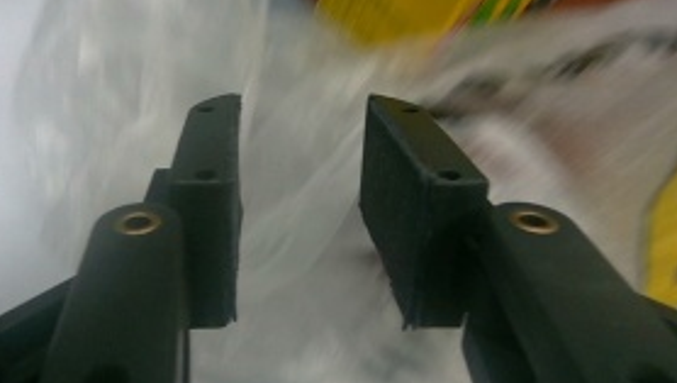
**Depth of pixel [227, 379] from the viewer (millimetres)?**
Looks like 147 mm.

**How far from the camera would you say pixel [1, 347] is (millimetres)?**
It's 60 mm away.

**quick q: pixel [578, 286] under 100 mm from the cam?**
Yes.

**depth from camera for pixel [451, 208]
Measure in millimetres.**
Pixel [451, 208] sits about 83 mm away.

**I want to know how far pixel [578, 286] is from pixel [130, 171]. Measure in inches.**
It's about 5.1 in.

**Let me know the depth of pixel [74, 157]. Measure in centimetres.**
Approximately 15.5 cm.

